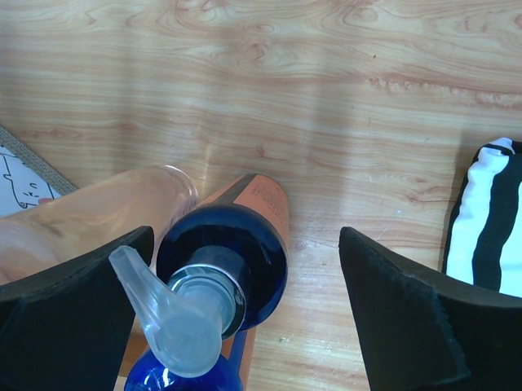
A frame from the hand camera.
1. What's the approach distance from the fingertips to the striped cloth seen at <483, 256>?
Approx. 3.4 centimetres.
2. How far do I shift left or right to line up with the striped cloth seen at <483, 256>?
Right: 17.4 centimetres.
